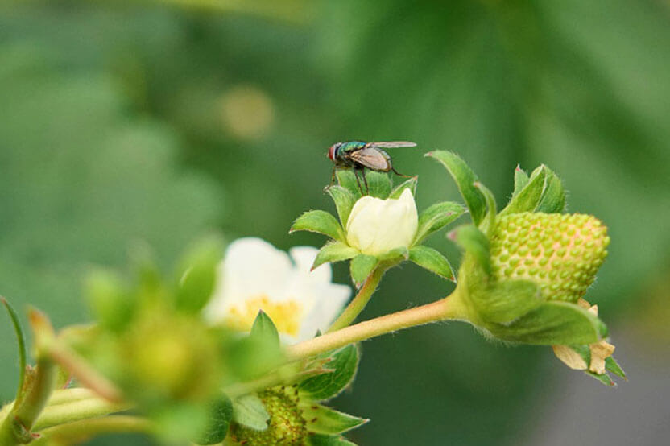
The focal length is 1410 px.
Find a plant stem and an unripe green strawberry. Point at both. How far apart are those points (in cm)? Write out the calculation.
Plant stem: at (381, 327), depth ≈ 17.4 cm
Unripe green strawberry: at (550, 251), depth ≈ 18.0 cm
Difference across the image ≈ 2.4 cm
Depth difference = 18.0 - 17.4 = 0.6 cm
Distance = sqrt(difference across the image^2 + depth difference^2) = sqrt(2.4^2 + 0.6^2) = 2.5 cm
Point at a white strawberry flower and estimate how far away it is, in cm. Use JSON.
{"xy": [275, 291], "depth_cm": 22.7}
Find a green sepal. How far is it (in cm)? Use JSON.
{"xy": [552, 325], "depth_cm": 17.1}
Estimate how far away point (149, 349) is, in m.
0.138
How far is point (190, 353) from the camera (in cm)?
13.9
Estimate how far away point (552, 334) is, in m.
0.172
